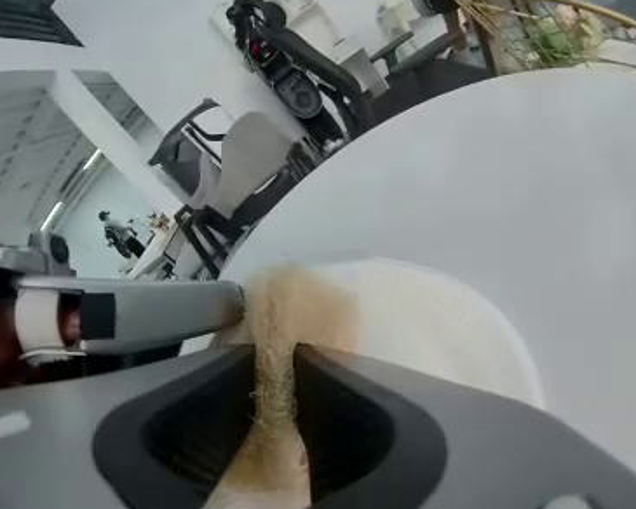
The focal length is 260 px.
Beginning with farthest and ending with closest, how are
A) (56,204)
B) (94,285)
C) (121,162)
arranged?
1. (56,204)
2. (121,162)
3. (94,285)

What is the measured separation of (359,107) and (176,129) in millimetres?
1428

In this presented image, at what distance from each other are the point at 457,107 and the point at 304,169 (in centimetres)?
53.9

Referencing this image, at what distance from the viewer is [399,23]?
7.039 ft

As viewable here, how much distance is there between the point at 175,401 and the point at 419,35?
3.357 metres

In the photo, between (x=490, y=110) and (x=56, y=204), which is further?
(x=56, y=204)

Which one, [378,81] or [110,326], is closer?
[110,326]

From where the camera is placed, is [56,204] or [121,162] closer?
[121,162]

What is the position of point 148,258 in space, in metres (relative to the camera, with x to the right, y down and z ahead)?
(-1.372, 0.068, 1.898)

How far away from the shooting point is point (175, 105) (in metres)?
2.426

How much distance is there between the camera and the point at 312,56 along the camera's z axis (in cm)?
78.6

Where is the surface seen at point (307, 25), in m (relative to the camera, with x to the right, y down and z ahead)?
(-0.031, -2.382, 2.161)

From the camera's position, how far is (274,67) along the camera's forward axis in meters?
1.882

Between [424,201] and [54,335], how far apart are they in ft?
0.870

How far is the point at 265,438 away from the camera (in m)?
0.110

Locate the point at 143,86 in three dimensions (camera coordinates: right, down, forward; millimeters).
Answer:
(-1957, -1895, 2219)

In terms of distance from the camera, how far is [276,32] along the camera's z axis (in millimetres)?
697

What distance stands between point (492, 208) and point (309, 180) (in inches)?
9.37

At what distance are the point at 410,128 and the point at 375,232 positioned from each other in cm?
14.0

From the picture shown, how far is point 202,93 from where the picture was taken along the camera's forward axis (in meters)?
2.418

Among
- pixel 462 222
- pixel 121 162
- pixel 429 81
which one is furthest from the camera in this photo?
pixel 121 162

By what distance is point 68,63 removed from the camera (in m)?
1.463

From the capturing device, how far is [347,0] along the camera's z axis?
6.772 ft
